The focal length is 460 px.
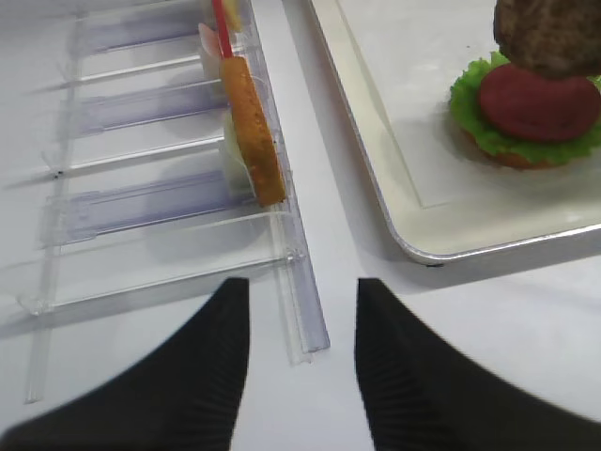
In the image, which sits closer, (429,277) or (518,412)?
(518,412)

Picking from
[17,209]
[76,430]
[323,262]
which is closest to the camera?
[76,430]

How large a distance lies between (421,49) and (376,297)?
40.5 cm

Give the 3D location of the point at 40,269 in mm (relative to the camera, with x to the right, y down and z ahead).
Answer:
(-207, 51, 368)

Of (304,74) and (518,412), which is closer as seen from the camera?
(518,412)

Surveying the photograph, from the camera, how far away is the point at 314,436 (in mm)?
282

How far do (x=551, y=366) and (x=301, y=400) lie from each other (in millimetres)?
157

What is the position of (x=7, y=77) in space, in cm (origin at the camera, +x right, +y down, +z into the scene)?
(-32.1, -13.8, 50.5)

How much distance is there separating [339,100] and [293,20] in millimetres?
133

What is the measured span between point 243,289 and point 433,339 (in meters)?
0.044

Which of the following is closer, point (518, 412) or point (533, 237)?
point (518, 412)

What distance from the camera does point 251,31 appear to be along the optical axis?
1.576 ft

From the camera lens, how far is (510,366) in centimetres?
29.1

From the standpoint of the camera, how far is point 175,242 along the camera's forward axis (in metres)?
0.367

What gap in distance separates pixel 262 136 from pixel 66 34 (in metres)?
0.380

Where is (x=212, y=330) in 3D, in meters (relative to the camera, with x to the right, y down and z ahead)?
(-0.017, 0.024, 0.087)

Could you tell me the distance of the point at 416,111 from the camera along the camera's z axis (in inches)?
16.04

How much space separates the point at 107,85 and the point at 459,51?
356 millimetres

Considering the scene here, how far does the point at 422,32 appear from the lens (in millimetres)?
471

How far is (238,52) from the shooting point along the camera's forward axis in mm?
461

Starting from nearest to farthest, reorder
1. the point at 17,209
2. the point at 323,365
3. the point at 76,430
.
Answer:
the point at 76,430 → the point at 323,365 → the point at 17,209

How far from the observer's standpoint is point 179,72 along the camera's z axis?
0.477 m

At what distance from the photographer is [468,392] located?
2.67 inches
